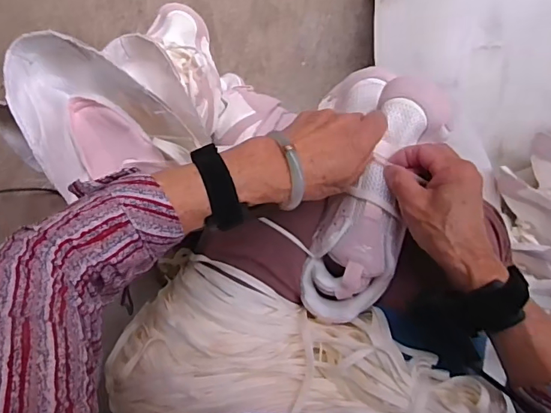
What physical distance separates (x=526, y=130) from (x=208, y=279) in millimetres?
696

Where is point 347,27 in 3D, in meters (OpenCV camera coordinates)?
(0.132, -0.335, 0.915)

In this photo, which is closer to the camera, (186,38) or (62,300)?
(62,300)

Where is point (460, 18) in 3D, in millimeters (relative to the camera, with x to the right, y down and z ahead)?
(321, -330, 877)

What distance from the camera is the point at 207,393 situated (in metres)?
0.45

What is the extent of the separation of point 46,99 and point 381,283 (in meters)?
0.39

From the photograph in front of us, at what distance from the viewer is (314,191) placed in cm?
39.6

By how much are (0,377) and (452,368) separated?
389 millimetres

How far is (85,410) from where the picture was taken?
262 millimetres

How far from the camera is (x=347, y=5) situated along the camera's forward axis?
92.2 centimetres

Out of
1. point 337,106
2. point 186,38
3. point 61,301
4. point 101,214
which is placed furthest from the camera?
point 186,38

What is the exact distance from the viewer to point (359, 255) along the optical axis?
18.17 inches

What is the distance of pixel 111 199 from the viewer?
0.34m

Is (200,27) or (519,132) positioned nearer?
(200,27)

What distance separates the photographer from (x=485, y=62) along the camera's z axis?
0.91 meters

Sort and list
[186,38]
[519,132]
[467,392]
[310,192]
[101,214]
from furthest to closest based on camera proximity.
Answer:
[519,132]
[186,38]
[467,392]
[310,192]
[101,214]

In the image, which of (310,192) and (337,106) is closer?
(310,192)

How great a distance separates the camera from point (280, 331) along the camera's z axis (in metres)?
0.48

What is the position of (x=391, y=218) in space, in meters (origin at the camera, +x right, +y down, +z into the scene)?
(0.108, 0.011, 0.460)

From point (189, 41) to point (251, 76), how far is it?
0.21 meters

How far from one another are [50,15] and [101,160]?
0.56 metres

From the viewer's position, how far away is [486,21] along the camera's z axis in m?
0.90
